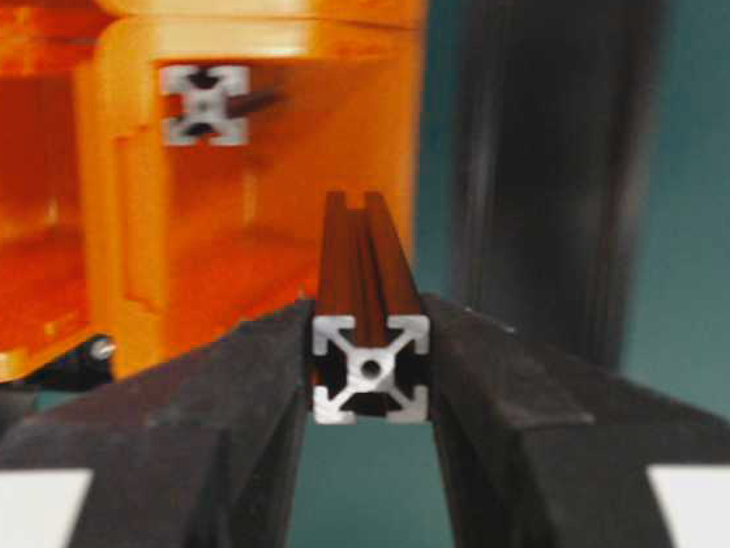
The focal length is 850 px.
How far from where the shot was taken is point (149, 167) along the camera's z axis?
0.218 meters

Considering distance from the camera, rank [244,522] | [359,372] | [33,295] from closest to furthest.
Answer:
[244,522]
[359,372]
[33,295]

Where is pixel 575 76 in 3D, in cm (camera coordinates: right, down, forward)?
(8.7, -8.2, 35.3)

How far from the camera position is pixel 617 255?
0.370m

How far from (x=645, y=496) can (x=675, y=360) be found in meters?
0.353

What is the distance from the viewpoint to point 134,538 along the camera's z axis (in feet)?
0.248

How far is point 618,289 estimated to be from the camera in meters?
0.375

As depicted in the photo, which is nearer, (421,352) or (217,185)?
(421,352)

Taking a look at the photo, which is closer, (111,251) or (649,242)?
(111,251)

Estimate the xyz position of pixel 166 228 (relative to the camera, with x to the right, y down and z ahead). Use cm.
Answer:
(-5.3, -1.2, 22.7)

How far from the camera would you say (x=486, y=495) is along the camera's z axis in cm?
11.7

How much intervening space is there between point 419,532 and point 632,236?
200 millimetres

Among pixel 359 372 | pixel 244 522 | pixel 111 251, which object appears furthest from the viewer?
pixel 111 251

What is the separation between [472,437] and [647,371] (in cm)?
32.3

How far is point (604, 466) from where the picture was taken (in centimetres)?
8.0

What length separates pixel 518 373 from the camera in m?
0.106

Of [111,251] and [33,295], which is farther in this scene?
[33,295]

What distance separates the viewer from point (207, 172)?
34.9 cm

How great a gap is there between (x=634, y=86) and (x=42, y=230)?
0.908 ft

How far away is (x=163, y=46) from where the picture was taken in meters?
0.207

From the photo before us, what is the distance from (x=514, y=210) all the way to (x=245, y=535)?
0.287 metres

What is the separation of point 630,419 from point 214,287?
0.787 ft

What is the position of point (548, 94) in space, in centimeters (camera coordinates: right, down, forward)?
(7.6, -7.5, 35.6)
